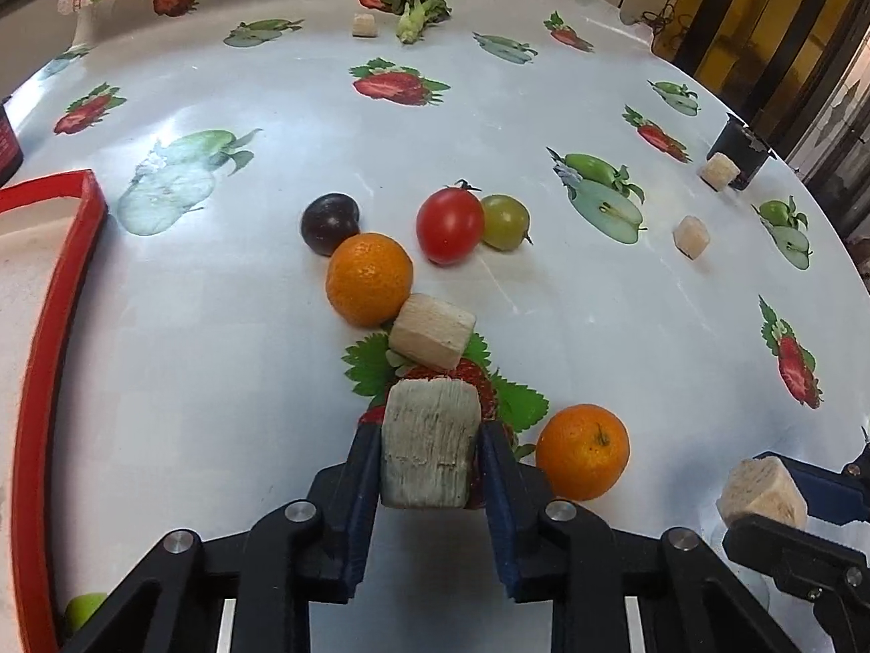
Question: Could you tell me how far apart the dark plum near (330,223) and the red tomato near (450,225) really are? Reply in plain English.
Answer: That's roughly 5.0 cm.

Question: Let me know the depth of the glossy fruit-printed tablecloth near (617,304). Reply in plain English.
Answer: Around 19.9 cm.

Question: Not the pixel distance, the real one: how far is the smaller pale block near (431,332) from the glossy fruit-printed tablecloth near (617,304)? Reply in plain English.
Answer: Looks like 11.3 cm.

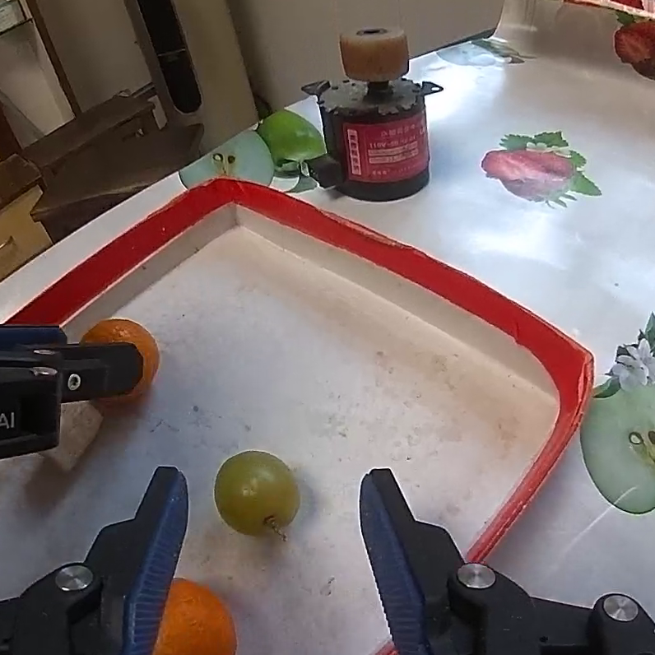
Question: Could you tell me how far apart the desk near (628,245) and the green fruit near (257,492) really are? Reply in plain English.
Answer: That's roughly 21.4 cm.

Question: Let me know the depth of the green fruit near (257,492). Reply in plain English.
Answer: Around 14.6 cm.

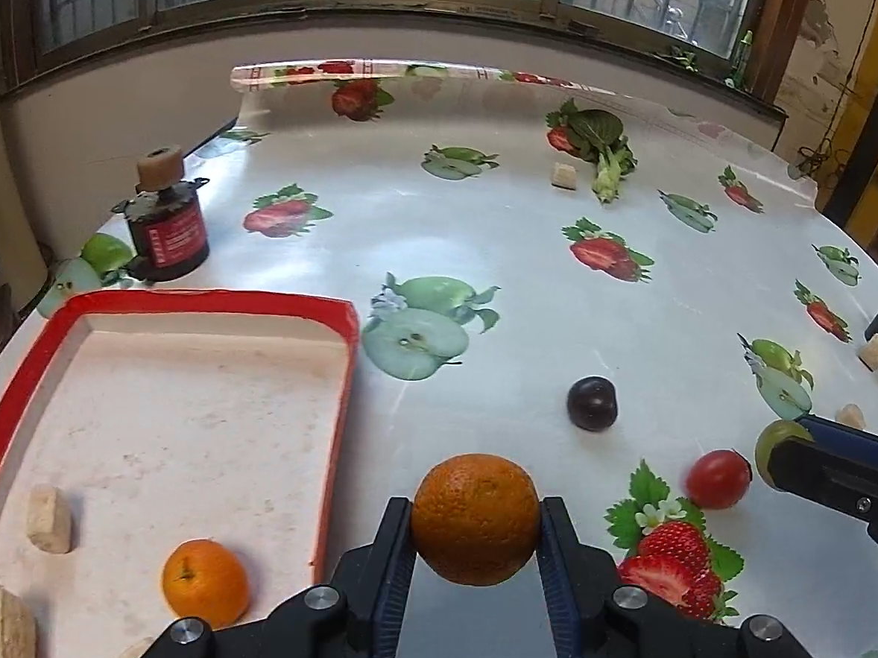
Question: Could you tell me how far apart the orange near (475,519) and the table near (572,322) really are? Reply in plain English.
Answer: That's roughly 21.0 cm.

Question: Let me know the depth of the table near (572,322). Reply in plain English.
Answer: Around 29.1 cm.

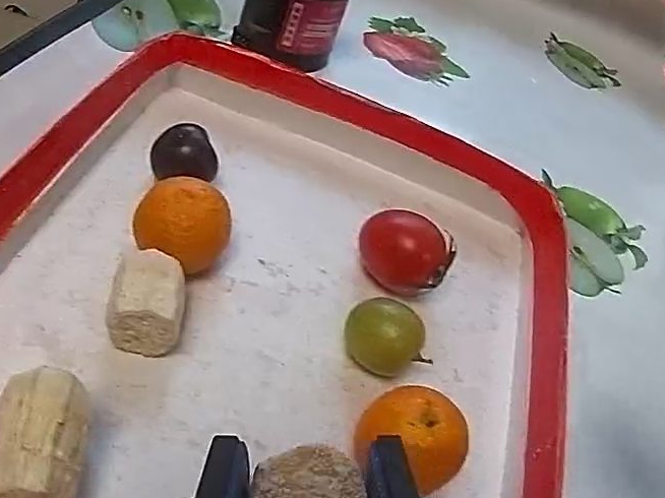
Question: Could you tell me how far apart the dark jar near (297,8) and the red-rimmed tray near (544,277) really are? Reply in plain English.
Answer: That's roughly 18.7 cm.

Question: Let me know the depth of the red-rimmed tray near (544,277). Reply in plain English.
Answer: Around 26.0 cm.

